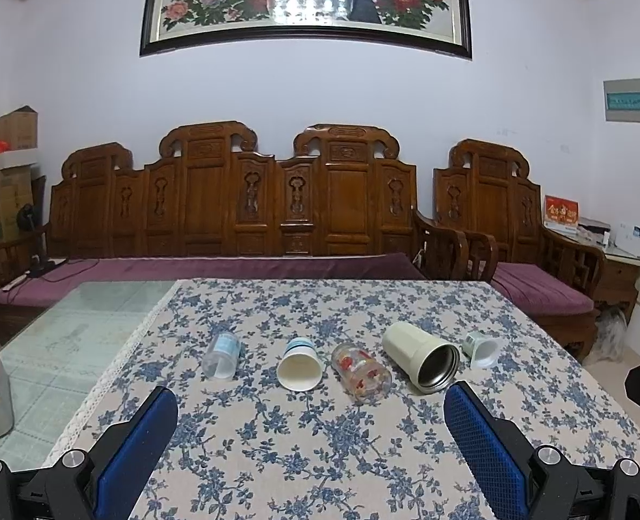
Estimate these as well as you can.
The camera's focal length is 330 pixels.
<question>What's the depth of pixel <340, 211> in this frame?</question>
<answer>1.610 metres from the camera.</answer>
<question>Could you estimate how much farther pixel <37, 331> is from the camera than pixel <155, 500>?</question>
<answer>Pixel <37, 331> is farther by 0.336 metres.</answer>
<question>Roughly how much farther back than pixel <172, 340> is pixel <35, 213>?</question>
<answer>Looks like 0.768 metres.</answer>
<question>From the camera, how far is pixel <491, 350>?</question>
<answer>I'd say 0.562 metres.</answer>
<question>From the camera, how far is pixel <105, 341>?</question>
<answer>Approximately 0.608 metres.</answer>
